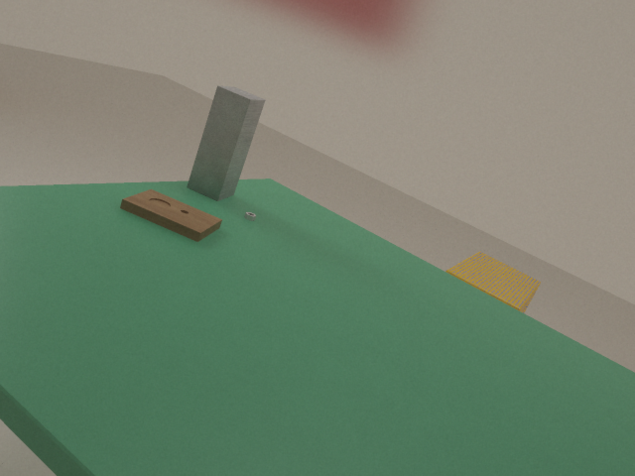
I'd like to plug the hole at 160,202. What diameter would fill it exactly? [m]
0.04 meters.
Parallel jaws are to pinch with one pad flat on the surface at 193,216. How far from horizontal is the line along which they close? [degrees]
90°.
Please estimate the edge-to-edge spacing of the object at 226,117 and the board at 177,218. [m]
0.13 meters.
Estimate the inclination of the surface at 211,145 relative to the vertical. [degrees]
0°.
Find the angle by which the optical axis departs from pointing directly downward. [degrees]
72°.
